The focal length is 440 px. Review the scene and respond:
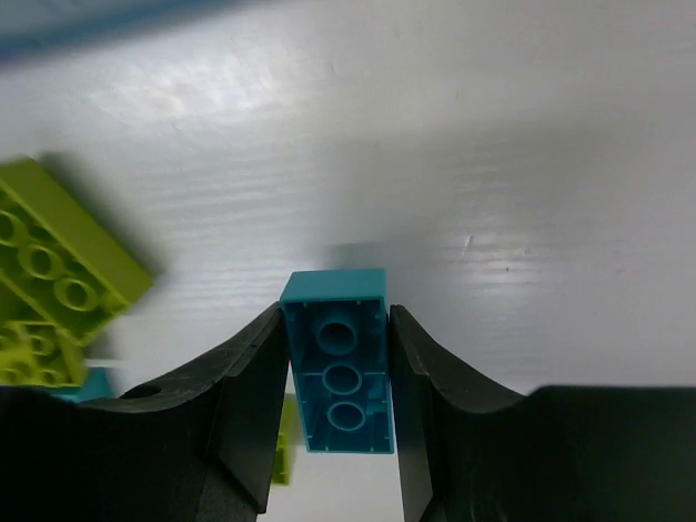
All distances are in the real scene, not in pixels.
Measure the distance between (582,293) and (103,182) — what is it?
0.186m

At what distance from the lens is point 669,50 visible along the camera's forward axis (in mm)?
131

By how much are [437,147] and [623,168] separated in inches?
2.52

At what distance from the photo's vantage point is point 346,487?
0.719 feet

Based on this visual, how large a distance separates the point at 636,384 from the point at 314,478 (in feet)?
0.508

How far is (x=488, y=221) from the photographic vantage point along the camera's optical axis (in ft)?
0.516

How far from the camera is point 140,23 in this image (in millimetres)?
139

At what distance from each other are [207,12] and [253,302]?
104mm

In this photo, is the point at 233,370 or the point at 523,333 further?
the point at 523,333

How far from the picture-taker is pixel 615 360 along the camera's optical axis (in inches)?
6.97

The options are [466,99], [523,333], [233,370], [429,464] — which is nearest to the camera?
[429,464]

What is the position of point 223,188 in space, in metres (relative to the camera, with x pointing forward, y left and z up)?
(0.160, 0.045, 0.027)

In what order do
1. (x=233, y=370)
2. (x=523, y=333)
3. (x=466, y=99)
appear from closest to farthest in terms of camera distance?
(x=233, y=370) → (x=466, y=99) → (x=523, y=333)

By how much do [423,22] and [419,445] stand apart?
0.122m

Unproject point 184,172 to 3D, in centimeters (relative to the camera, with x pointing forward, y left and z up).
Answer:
(15.9, 5.9, 3.2)

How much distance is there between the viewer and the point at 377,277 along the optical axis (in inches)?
5.62

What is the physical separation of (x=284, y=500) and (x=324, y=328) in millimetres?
138

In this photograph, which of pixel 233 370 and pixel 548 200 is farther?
pixel 548 200

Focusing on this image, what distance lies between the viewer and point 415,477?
0.076 metres

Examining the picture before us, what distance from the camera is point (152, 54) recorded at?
14.3 centimetres

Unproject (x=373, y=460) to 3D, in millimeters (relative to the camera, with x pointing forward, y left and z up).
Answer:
(211, -12, -97)

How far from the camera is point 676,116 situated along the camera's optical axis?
0.453 ft
